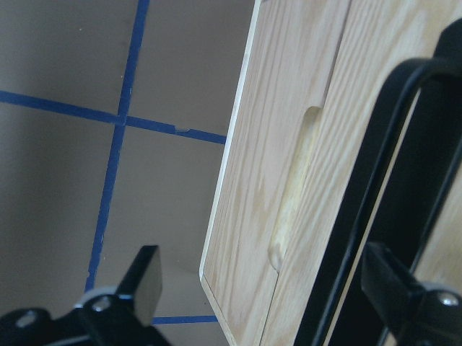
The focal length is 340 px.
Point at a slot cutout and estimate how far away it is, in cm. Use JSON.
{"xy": [293, 195], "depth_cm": 24.4}
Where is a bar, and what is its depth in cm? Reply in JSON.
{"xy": [366, 187], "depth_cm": 12.6}
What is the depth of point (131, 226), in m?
0.370
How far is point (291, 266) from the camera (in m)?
0.228
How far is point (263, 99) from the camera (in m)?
0.302
